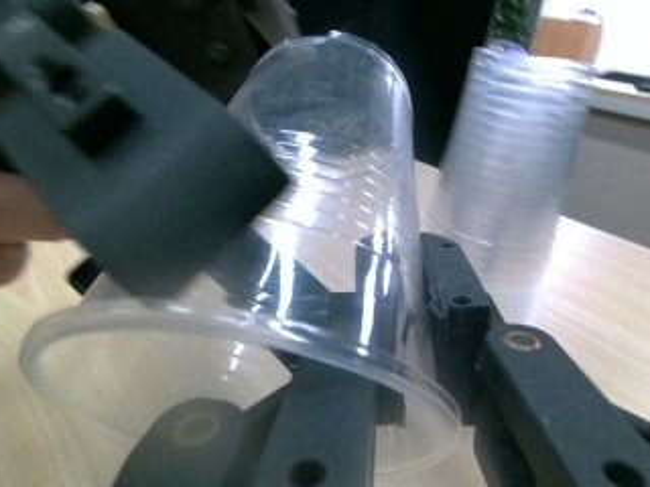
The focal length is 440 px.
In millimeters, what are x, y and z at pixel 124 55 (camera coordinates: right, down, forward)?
(-27, -26, 63)

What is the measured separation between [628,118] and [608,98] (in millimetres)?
92

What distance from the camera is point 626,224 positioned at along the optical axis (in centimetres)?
132.4

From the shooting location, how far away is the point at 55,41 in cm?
6.4

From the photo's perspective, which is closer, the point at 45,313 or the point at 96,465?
the point at 96,465

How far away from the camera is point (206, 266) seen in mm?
56

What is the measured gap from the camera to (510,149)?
0.172 meters

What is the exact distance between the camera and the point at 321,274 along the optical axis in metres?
0.072

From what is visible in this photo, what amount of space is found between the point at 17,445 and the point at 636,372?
357mm

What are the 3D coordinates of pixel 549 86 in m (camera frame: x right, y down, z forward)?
(0.087, -0.061, 0.162)

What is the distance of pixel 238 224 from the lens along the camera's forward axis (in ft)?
0.180

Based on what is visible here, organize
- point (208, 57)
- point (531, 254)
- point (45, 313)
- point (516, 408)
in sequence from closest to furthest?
point (516, 408)
point (208, 57)
point (531, 254)
point (45, 313)

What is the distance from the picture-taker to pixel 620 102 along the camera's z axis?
1280mm

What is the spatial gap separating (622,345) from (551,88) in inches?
9.28

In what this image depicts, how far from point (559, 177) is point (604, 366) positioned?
180 mm

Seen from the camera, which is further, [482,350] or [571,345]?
[571,345]

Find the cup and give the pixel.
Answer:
(330, 171)

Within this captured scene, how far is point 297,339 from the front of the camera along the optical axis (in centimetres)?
6.1
